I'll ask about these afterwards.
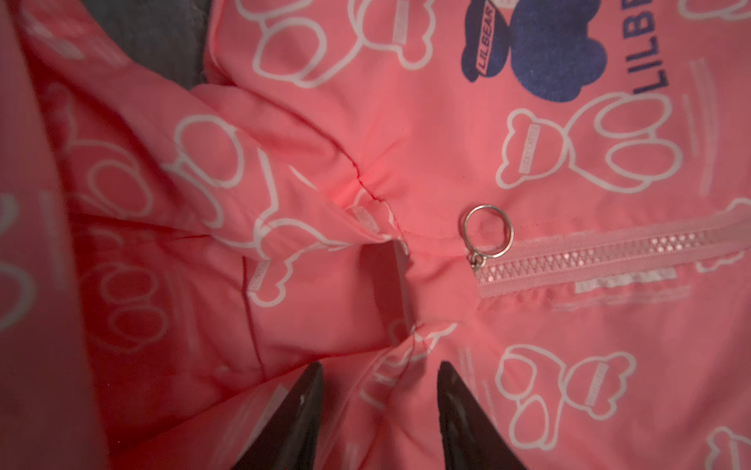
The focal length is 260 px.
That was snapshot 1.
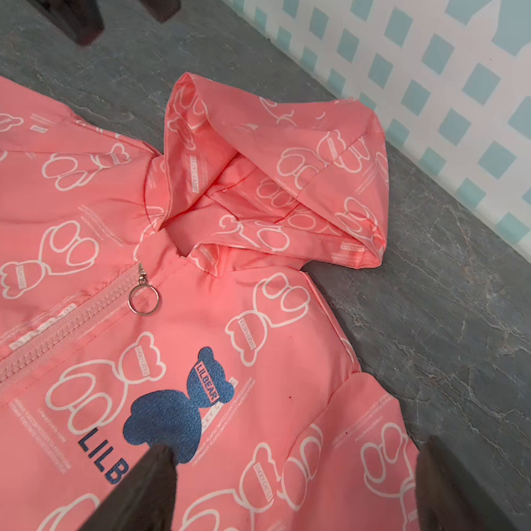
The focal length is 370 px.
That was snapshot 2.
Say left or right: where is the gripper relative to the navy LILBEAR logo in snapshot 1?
left
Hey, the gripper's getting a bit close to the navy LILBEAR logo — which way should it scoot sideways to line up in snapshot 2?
left
